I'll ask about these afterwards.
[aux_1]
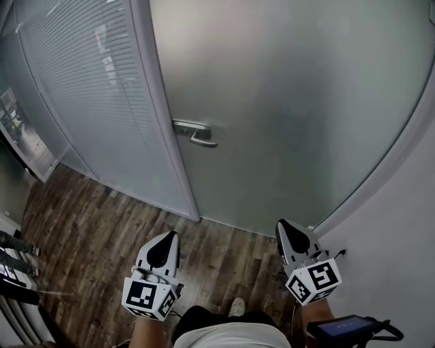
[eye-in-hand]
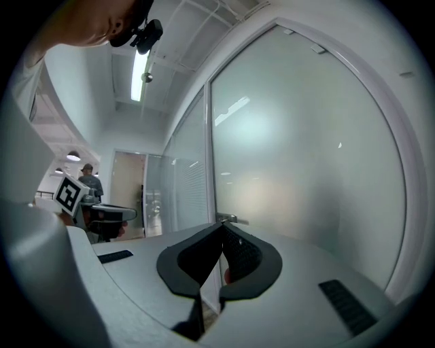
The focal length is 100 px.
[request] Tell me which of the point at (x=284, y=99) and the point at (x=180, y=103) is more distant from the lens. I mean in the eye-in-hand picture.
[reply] the point at (x=180, y=103)
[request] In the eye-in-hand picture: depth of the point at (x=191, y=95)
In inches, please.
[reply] Around 46.1in.
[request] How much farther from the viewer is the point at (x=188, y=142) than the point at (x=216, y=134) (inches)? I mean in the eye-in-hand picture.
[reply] 12.6in farther.
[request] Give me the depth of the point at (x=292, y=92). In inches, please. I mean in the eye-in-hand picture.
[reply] Approximately 12.2in.
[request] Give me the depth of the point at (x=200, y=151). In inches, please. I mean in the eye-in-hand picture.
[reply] Roughly 31.7in from the viewpoint.
